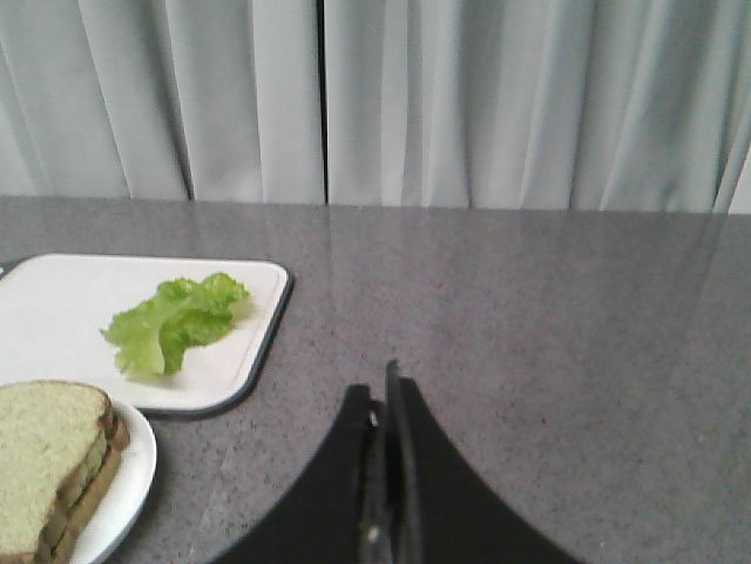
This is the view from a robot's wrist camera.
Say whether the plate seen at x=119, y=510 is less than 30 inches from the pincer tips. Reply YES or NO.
YES
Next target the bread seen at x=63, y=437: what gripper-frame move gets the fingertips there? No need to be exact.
left by 8 inches / down by 7 inches / forward by 9 inches
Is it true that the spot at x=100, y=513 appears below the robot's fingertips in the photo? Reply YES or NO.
YES
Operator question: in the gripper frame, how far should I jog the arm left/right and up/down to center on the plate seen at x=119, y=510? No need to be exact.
left by 7 inches / down by 8 inches
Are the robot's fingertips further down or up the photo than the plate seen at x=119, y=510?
up
